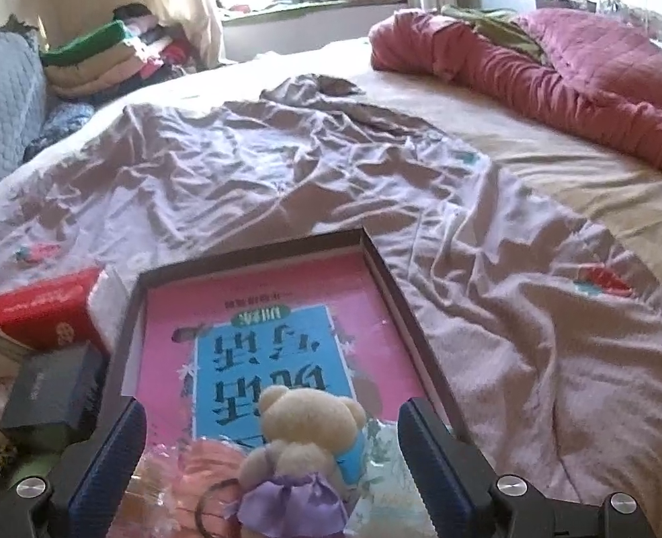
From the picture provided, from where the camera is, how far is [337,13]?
2603 millimetres

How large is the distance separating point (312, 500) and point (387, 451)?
50 millimetres

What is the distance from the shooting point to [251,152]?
2.235 feet

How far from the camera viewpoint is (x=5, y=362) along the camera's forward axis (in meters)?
0.27

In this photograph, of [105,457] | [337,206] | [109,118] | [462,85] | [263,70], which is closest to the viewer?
[105,457]

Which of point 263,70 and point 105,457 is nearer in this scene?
point 105,457

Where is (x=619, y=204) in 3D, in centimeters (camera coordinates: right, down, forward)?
(37.2, -8.7, 43.2)

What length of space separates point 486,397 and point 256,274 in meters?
0.24

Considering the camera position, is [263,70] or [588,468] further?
[263,70]

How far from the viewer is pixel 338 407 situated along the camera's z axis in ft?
0.74

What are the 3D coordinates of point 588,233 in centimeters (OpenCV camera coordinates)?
(26.9, -4.0, 37.1)

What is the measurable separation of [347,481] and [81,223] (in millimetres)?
567

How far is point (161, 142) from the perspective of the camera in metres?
0.73

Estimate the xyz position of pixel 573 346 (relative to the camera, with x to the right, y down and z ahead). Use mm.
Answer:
(193, 56, 283)

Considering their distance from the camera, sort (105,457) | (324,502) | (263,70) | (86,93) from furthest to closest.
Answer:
(86,93)
(263,70)
(324,502)
(105,457)

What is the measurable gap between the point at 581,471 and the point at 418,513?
4.93 inches

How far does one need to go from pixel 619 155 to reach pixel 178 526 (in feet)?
2.52

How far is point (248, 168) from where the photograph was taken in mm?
623

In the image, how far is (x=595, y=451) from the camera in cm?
21.6

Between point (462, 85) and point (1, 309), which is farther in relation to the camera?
point (462, 85)

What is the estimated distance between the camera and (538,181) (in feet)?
1.67

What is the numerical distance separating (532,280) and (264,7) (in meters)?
3.27

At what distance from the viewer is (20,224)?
0.60 m
